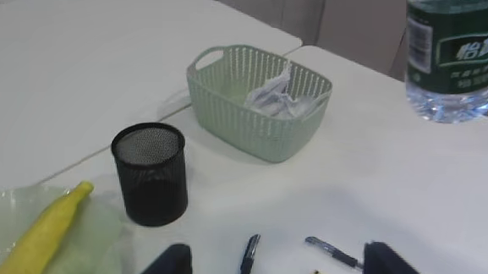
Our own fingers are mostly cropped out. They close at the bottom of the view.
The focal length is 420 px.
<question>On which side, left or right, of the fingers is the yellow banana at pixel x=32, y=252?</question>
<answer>Should be left.</answer>
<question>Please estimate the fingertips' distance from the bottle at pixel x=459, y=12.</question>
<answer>approx 0.21 m</answer>
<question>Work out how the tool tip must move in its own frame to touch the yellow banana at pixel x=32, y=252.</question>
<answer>You'd move 0.25 m to the left, 0.17 m down and 0.27 m forward.</answer>
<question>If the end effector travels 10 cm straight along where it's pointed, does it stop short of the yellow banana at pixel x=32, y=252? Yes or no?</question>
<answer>Yes</answer>
